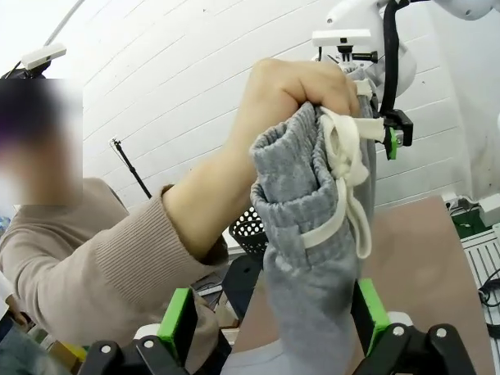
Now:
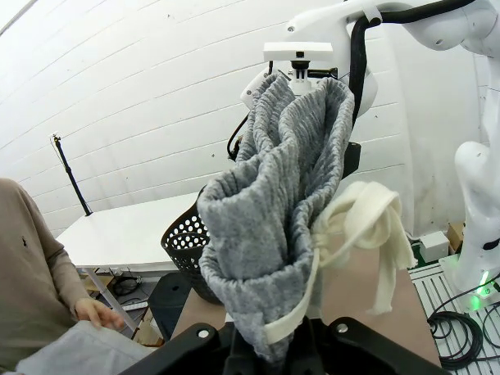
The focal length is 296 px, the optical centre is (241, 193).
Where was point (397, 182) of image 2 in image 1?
[454, 145]
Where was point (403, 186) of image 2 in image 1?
[459, 149]
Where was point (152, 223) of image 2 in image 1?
hidden
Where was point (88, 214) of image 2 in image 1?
hidden
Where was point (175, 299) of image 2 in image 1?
[247, 281]
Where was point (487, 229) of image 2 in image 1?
out of view
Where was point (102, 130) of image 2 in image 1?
[159, 128]
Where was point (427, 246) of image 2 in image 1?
[486, 209]
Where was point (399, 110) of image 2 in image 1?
[445, 73]
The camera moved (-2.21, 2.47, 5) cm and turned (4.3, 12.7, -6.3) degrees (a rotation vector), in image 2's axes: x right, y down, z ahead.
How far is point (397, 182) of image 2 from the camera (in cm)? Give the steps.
In image 1: (454, 145)
Lens distortion: too large to triangulate
Depth ≈ 163.2 cm
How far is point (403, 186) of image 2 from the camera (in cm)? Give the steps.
In image 1: (459, 149)
Lens distortion: too large to triangulate
Depth ≈ 163.2 cm
